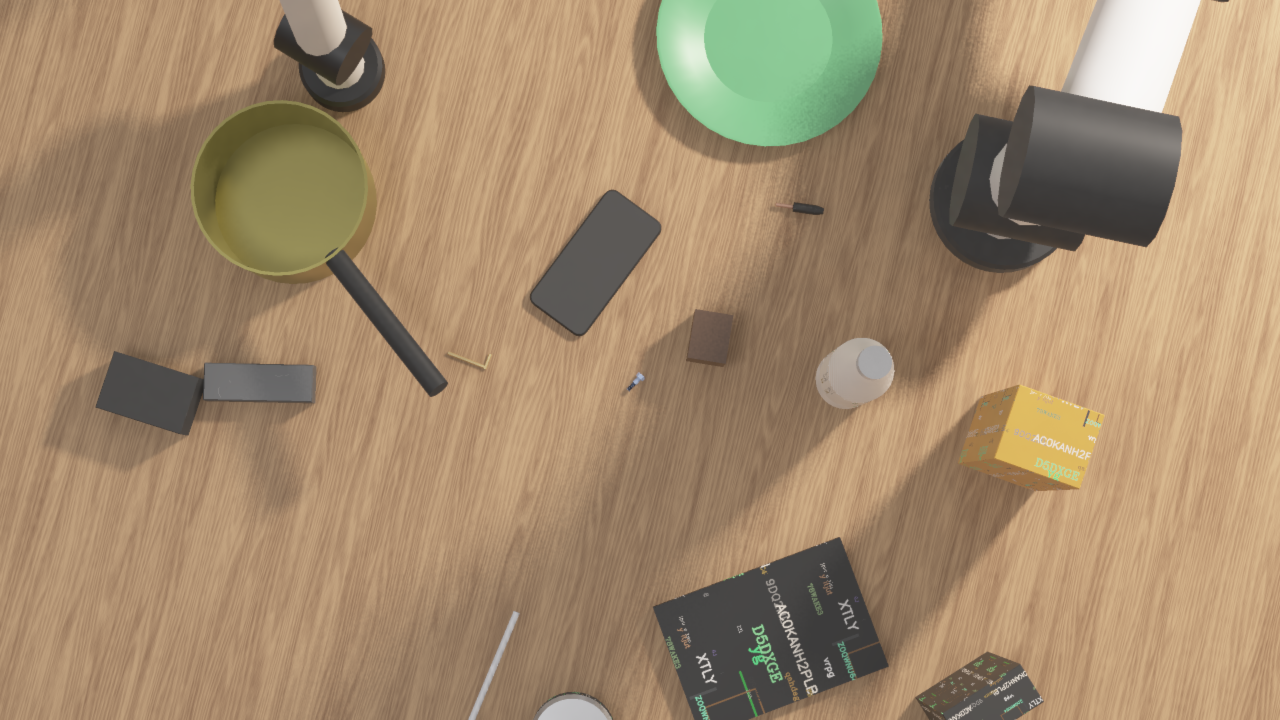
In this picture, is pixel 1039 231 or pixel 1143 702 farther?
pixel 1143 702

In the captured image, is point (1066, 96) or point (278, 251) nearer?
point (1066, 96)

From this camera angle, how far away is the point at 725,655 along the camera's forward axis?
1.98m

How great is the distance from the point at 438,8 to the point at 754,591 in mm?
668

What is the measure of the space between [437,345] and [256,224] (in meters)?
0.22

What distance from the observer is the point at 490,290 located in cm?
202.1

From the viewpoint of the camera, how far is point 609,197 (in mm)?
2022

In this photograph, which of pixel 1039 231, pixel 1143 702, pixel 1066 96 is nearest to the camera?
pixel 1066 96

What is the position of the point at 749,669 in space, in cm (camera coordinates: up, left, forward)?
(-30.5, -10.8, 198.2)

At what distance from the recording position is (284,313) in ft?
6.62

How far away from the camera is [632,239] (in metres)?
2.02

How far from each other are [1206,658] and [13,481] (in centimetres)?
120.0

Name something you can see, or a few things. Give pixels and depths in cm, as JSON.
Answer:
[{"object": "pot", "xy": [297, 209], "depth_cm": 202.1}, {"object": "block", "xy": [259, 383], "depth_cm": 198.8}]

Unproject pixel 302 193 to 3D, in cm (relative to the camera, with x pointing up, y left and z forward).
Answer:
(16.7, 33.9, 202.2)

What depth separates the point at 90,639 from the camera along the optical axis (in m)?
1.99

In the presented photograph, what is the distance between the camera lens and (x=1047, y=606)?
6.577 feet

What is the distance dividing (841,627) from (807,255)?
37.3 cm

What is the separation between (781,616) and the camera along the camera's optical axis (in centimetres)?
198.7
